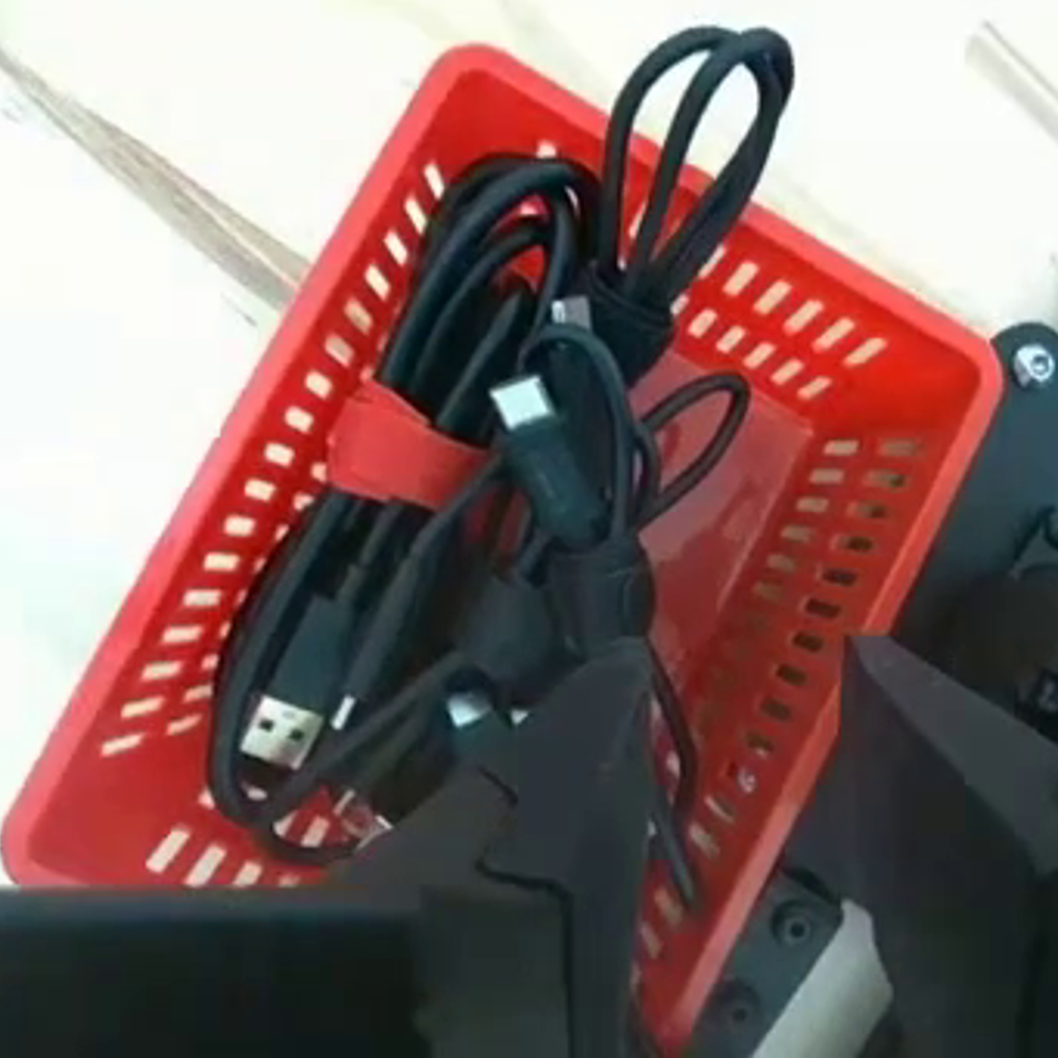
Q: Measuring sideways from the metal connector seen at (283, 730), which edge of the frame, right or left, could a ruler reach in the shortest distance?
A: left
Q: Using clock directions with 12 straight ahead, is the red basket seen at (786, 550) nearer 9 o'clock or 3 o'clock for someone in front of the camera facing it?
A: 9 o'clock
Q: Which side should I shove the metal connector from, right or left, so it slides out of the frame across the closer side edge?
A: right
